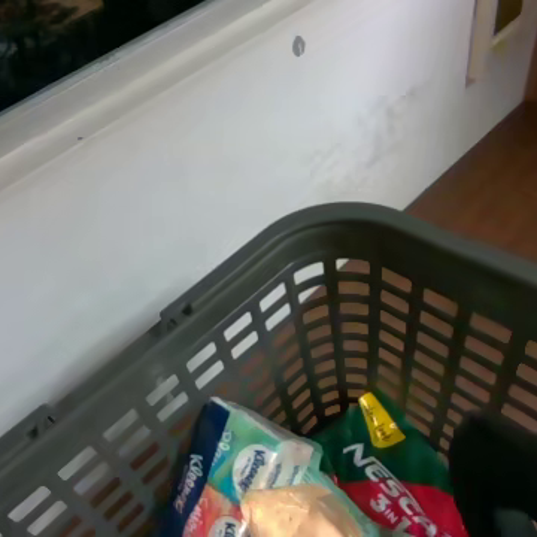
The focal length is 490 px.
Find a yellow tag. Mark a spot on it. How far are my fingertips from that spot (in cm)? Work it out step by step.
Where the fingertips would meet: at (211, 440), depth ≈ 9.5 cm
Yellow tag: at (382, 427), depth ≈ 44.9 cm
Forward = object depth - fingertip depth = 44.9 - 9.5 = 35.4 cm
Right of the fingertips ≈ 15.6 cm
Down from the fingertips ≈ 11.3 cm
Total distance = √(forward² + right² + down²) = √(35.4² + 15.6² + 11.3²) = 40.3 cm
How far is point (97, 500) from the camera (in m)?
0.341
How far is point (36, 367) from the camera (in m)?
0.430
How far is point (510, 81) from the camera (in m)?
0.814
